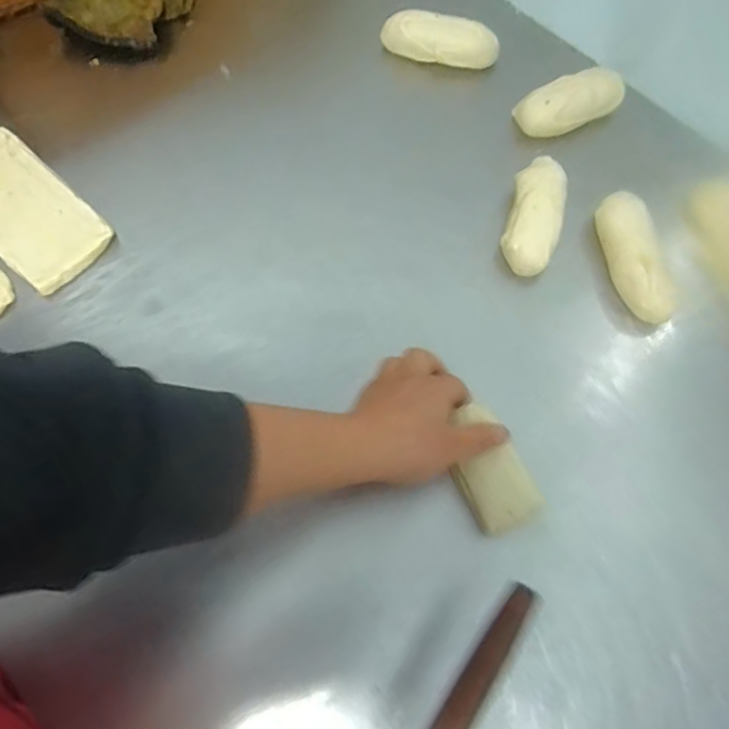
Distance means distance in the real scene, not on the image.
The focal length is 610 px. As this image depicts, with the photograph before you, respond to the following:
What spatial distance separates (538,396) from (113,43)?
22.48 inches

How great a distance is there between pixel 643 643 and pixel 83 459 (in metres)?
0.431

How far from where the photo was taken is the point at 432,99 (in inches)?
25.94

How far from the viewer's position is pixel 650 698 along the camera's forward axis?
0.456 meters

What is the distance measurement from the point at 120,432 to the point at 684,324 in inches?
19.47

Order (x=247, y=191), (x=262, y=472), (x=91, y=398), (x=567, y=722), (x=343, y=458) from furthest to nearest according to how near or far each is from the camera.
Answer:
(x=247, y=191) > (x=567, y=722) > (x=343, y=458) > (x=262, y=472) > (x=91, y=398)

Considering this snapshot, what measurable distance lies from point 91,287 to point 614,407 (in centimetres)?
48.7

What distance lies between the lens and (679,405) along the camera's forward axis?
53.6 cm

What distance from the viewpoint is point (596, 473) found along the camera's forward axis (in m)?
0.520

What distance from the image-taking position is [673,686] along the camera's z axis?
0.456 meters

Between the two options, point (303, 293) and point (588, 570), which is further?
point (303, 293)

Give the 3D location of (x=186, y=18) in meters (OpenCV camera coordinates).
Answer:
(-0.201, -0.390, 0.690)

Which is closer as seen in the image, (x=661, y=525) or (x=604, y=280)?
(x=661, y=525)

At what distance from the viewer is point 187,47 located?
0.688 meters

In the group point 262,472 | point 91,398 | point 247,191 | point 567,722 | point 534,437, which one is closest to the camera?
point 91,398

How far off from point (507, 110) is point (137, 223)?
400 millimetres

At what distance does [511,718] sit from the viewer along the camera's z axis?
46.9 cm

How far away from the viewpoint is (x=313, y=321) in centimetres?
56.2

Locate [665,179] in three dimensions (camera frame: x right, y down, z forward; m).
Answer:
(0.302, -0.185, 0.614)

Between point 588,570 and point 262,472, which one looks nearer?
point 262,472

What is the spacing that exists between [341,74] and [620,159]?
0.313 metres

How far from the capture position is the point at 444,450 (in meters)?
0.420

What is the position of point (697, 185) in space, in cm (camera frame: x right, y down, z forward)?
(33.3, -17.9, 61.1)
